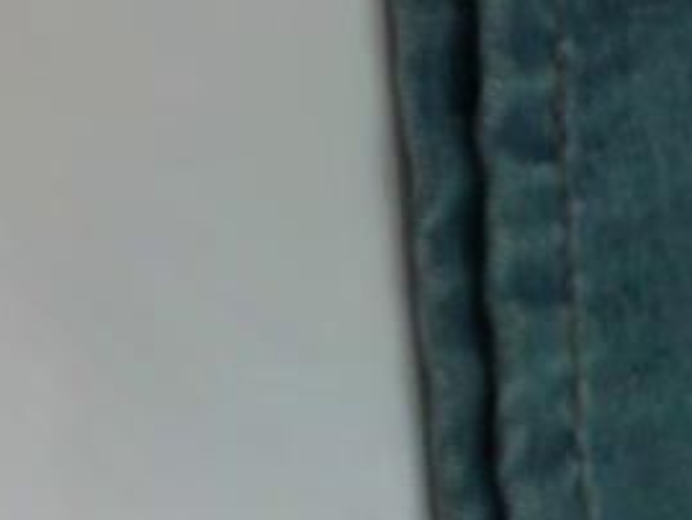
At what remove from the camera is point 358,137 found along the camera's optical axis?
177 mm

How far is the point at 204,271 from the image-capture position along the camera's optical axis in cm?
16.2

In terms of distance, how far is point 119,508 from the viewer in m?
0.154

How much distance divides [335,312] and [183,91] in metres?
0.030

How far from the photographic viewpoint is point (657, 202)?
0.208 m

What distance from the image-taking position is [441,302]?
182mm

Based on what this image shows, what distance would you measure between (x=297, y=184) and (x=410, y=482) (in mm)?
38

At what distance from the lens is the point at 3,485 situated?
0.480ft

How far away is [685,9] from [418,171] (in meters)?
0.053

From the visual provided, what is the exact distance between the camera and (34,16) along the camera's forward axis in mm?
150

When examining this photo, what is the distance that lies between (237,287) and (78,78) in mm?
27

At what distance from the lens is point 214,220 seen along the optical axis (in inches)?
6.42

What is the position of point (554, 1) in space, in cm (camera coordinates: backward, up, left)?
(-19.2, 3.2, -2.5)

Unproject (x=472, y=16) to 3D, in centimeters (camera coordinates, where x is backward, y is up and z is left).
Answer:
(-18.4, 2.8, -1.5)

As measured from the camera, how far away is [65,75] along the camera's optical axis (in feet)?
0.498

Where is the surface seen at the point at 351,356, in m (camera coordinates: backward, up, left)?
(-0.175, -0.011, -0.001)

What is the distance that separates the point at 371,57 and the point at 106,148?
0.122ft
